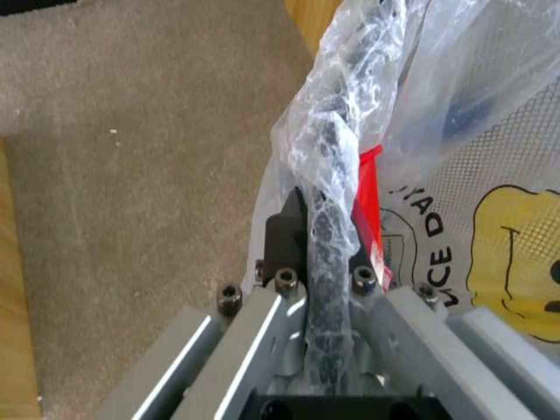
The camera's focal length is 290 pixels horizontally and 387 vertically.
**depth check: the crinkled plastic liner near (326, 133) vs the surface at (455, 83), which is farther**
The surface at (455, 83).

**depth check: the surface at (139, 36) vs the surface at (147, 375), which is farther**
The surface at (139, 36).

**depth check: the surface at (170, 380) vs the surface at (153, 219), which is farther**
The surface at (153, 219).

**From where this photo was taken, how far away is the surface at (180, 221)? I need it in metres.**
0.519 m.

